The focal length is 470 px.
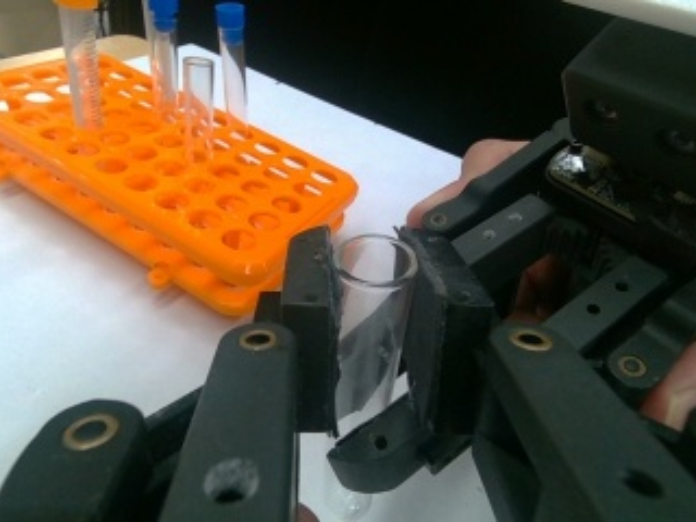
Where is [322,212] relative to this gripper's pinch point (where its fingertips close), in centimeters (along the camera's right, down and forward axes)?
(-1.7, -3.0, 16.2)

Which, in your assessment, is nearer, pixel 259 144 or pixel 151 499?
pixel 151 499

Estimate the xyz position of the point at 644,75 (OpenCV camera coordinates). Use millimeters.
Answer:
(65, -41, 108)

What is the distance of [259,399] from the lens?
60 mm

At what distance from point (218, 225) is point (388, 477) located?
17.3 cm

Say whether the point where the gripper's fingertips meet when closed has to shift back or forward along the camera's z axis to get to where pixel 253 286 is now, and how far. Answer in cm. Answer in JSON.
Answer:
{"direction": "forward", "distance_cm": 13.2}

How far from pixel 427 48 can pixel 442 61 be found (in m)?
0.04

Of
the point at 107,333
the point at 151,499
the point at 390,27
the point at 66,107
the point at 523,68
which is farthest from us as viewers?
the point at 390,27

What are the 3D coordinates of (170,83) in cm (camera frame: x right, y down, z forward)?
(-11.7, -11.7, 30.4)

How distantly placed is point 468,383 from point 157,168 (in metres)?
0.24

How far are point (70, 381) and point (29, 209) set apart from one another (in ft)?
0.44

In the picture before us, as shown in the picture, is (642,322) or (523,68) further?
(523,68)

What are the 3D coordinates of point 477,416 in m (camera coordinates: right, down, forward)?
(0.022, 0.026, 0.082)

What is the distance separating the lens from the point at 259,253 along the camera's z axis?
231 mm

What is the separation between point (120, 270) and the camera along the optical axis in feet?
0.86

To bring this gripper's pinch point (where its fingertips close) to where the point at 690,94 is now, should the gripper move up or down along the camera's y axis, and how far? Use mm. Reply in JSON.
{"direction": "up", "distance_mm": 37}

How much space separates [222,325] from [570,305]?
18.6cm

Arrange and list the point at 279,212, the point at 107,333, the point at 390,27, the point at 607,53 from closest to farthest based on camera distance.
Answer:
the point at 607,53 < the point at 107,333 < the point at 279,212 < the point at 390,27

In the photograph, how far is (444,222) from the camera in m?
0.14

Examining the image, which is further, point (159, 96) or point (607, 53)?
point (159, 96)

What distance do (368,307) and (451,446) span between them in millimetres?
46

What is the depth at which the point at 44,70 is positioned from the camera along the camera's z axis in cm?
31.7

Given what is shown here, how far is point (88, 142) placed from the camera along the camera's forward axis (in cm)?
26.5

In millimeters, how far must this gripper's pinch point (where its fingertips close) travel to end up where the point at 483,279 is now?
50

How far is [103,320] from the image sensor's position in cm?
23.6

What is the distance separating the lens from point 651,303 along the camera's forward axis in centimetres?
11.8

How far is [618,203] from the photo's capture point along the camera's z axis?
0.13 m
